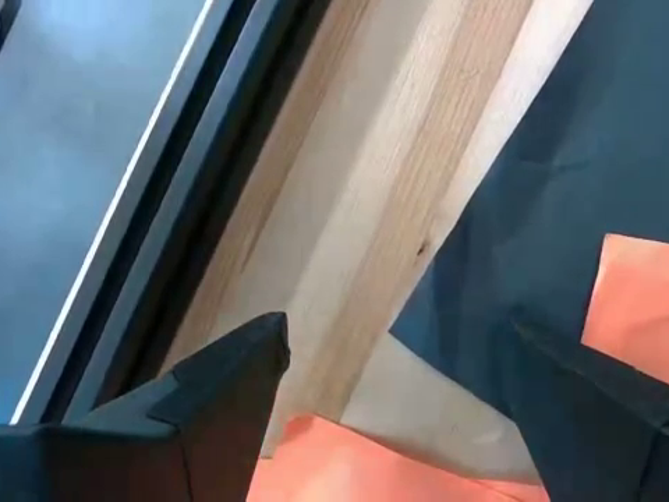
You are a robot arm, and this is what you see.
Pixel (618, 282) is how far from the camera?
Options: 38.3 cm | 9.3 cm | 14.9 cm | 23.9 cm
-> 9.3 cm
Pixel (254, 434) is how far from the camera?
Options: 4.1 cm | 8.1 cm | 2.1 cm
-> 8.1 cm
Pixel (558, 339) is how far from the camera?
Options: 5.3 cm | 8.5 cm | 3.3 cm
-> 8.5 cm
